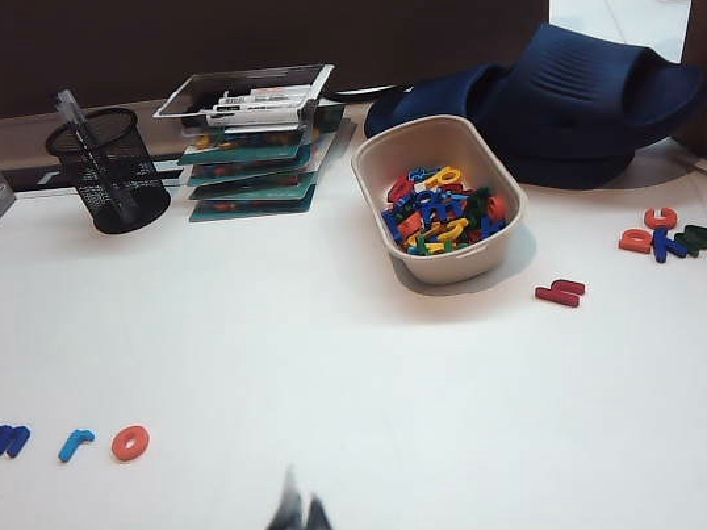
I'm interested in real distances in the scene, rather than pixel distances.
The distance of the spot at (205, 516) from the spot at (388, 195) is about thirteen inches.
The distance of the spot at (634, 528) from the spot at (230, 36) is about twenty-five inches.
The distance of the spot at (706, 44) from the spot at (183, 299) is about nineteen inches.
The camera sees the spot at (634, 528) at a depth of twelve inches.
